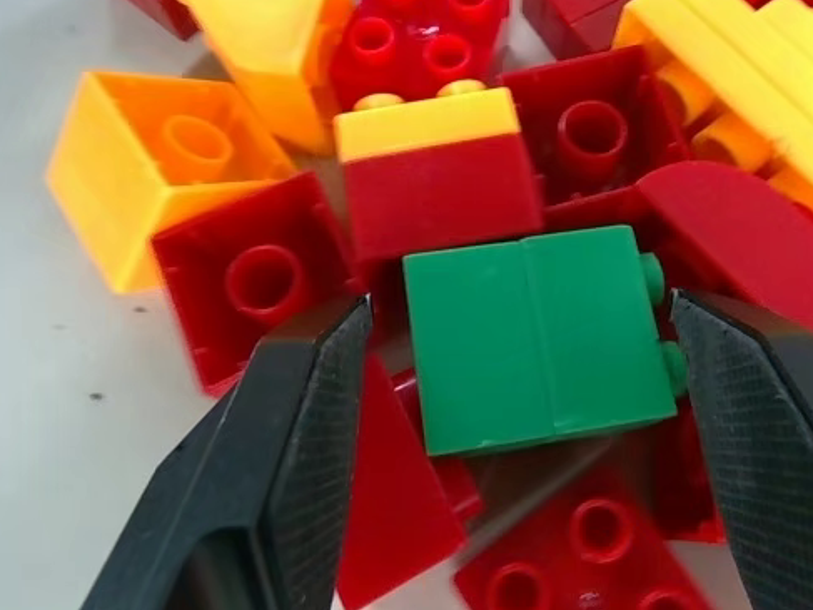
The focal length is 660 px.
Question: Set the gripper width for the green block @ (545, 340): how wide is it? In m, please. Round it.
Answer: 0.04 m.

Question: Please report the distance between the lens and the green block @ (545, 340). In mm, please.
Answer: 96 mm.

